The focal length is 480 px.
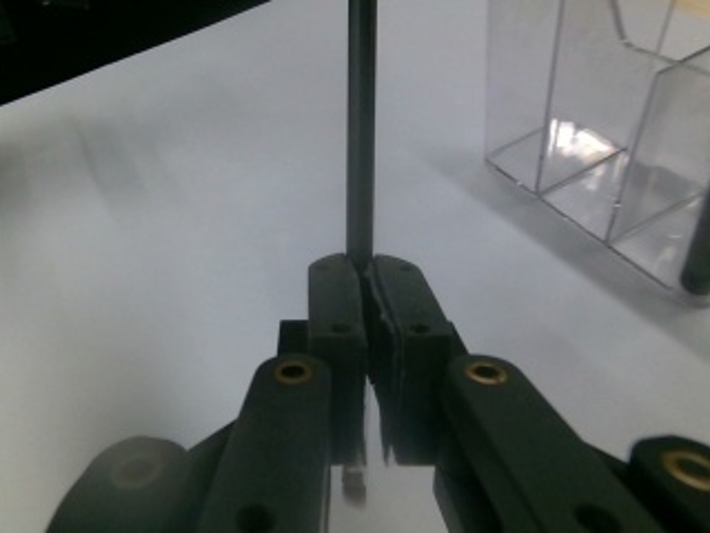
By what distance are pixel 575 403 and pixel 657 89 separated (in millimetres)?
106

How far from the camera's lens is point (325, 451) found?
5.5 centimetres

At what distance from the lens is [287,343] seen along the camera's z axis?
8.6 cm

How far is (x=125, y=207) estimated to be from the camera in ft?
0.981

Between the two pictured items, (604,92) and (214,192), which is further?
(214,192)

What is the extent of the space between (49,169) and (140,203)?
114 millimetres

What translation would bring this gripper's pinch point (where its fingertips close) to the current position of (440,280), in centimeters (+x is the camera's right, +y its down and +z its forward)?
(3.8, 0.0, 10.7)

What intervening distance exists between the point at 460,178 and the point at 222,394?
16.3cm

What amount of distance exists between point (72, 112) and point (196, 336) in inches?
12.45

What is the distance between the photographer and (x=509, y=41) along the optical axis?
0.209 metres

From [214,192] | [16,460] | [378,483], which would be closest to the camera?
[378,483]

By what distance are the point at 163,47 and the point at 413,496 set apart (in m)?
0.485

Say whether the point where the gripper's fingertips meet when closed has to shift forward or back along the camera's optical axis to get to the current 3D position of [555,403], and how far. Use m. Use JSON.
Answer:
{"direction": "forward", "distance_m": 0.062}

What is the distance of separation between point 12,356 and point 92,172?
0.518 ft

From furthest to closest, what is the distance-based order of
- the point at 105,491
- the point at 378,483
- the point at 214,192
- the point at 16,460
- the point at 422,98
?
the point at 422,98 > the point at 214,192 > the point at 16,460 > the point at 378,483 > the point at 105,491

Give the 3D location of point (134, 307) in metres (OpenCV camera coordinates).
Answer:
(-0.114, 0.021, 0.239)

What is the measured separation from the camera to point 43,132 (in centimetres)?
39.9

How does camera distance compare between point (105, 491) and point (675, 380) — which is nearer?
point (105, 491)

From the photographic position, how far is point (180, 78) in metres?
0.414

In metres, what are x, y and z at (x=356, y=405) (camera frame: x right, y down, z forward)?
(0.000, 0.022, 0.076)

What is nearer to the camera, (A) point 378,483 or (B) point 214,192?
(A) point 378,483

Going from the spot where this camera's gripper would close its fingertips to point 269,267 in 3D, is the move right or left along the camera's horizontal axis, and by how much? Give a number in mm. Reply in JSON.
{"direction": "left", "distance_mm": 43}

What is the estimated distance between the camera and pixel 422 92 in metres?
0.327

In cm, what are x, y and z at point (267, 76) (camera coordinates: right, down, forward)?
(-7.1, -15.4, 38.5)

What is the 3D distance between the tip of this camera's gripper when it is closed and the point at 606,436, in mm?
110

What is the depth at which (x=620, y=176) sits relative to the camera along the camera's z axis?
0.190 m

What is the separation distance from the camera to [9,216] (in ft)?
1.039
